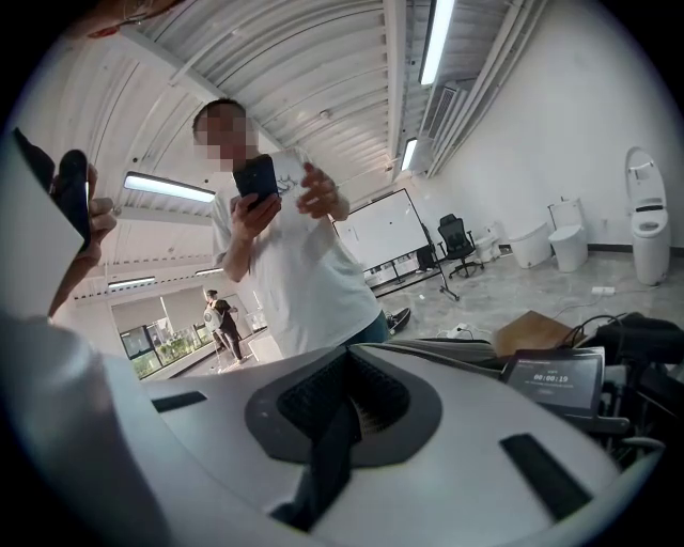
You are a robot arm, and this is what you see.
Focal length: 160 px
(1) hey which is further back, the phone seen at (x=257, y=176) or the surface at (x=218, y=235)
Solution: the surface at (x=218, y=235)
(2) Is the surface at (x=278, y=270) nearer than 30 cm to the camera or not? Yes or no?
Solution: no
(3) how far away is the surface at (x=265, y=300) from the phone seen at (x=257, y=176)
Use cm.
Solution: about 35.5 cm
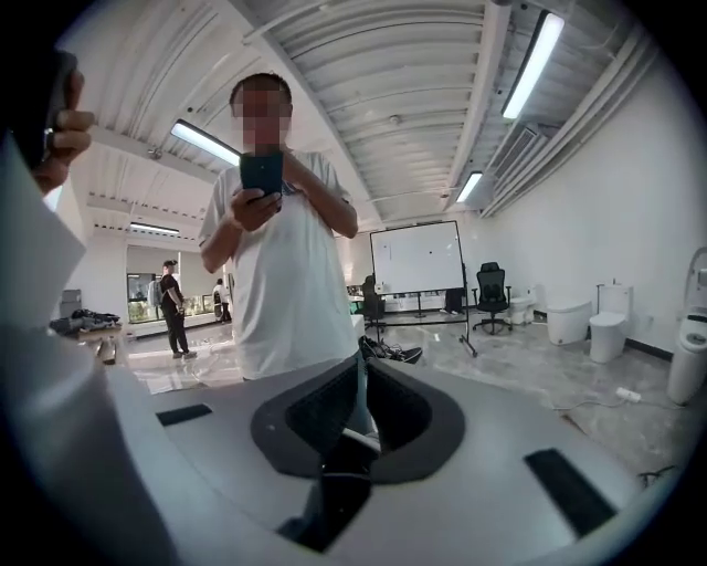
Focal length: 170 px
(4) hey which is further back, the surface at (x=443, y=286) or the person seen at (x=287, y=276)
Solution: the surface at (x=443, y=286)
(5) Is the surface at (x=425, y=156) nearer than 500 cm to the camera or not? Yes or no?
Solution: yes
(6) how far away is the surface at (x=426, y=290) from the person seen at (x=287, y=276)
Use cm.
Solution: about 202.4 cm
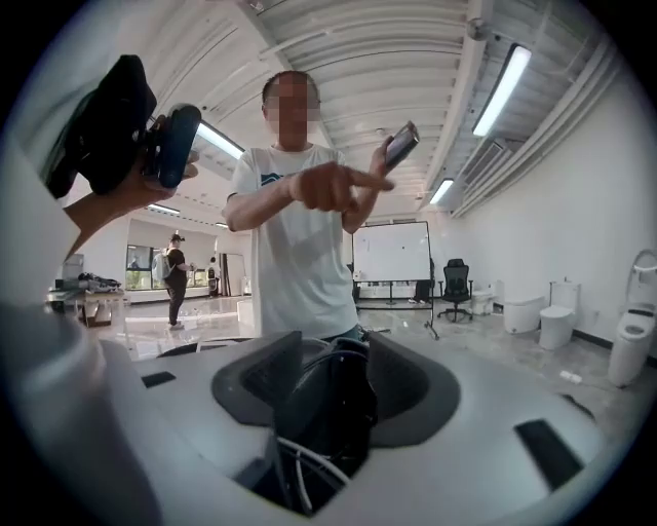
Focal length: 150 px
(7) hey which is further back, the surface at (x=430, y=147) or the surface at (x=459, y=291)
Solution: the surface at (x=459, y=291)
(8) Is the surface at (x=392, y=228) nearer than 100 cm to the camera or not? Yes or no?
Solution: no
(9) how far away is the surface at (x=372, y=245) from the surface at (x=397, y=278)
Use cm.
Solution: about 65.6 cm
